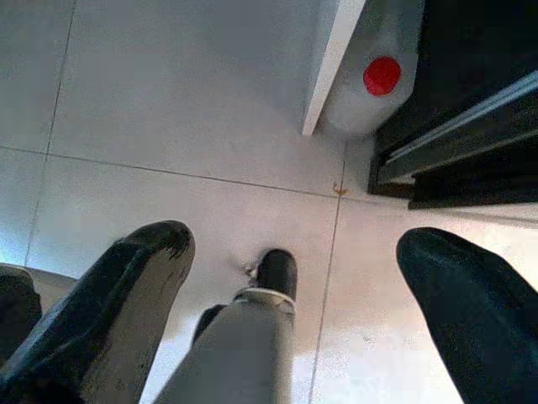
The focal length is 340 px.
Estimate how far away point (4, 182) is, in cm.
67.1
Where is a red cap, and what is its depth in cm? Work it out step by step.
Pixel: (381, 75)
Edge pixels: (369, 92), (393, 59)
Size in the image = √((393 − 369)² + (92 − 59)²) = 41 px
Physical size ≈ 4.9 cm
Depth = focal length × physical size / size in the image = 340 × 4.9 / 41 = 40.6 cm
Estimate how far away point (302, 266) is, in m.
0.636
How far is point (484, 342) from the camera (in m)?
0.067
